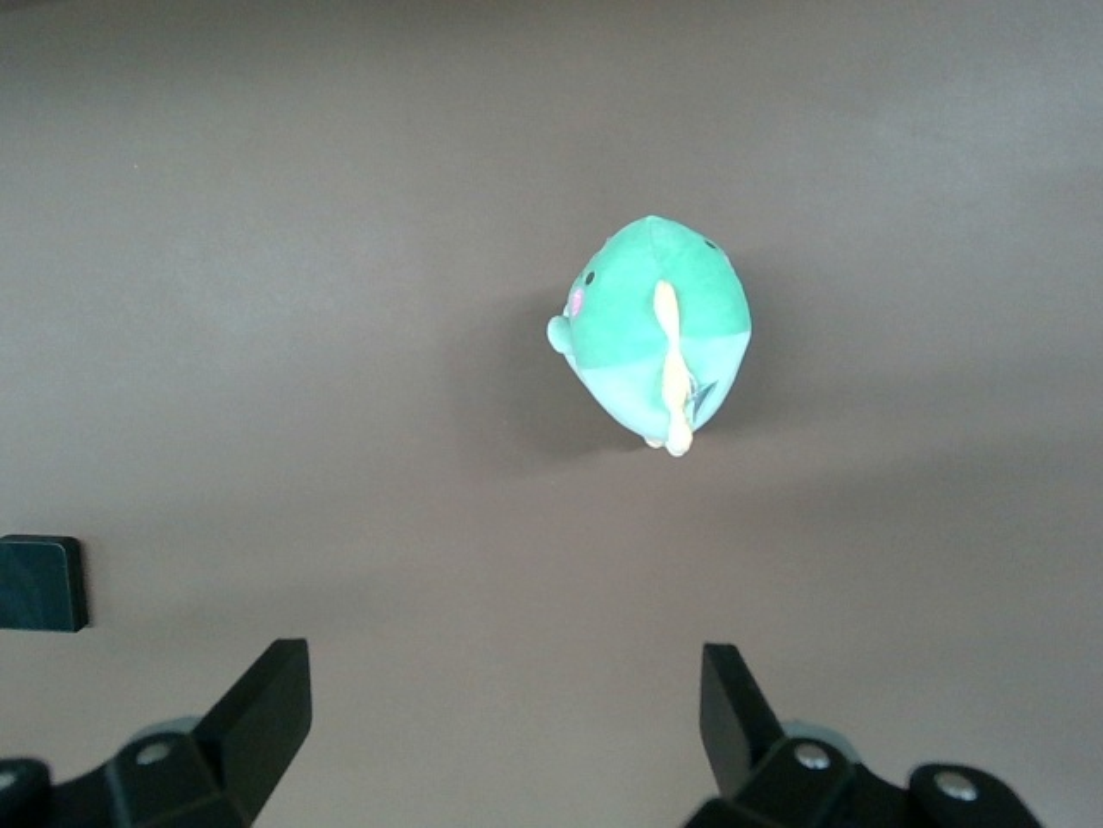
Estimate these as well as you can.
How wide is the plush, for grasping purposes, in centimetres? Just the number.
10.4
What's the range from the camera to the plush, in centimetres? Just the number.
34.9
